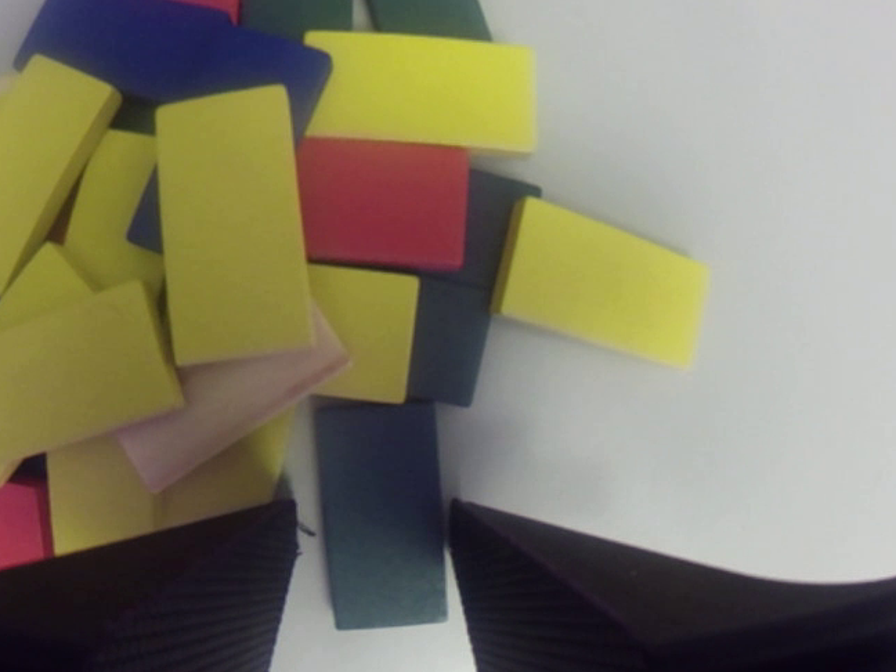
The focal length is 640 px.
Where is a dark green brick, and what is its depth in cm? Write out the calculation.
Position in the image: (378, 480)
Edges: (319, 517), (445, 507)
Size in the image = √((445 − 319)² + (517 − 507)²) = 126 px
Actual size ≈ 2.3 cm
Depth = focal length × actual size ÷ size in the image = 640 × 2.3 ÷ 126 = 11.7 cm
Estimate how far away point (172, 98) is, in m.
0.10
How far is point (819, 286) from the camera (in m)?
0.12
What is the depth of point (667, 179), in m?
0.12
